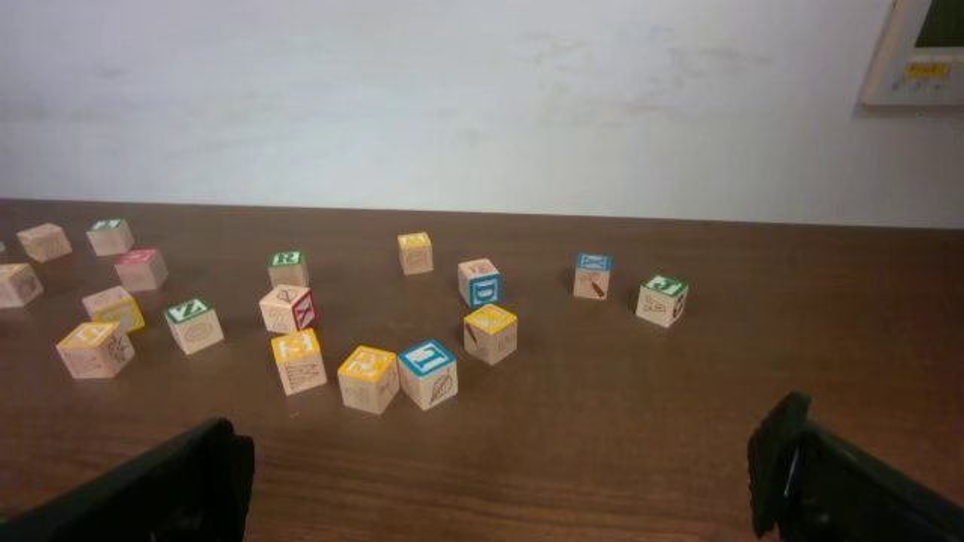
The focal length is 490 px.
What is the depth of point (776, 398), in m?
0.343
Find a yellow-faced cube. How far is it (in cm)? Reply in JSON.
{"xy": [95, 348], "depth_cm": 35.8}
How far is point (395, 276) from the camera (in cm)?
50.4
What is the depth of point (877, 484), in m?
0.066
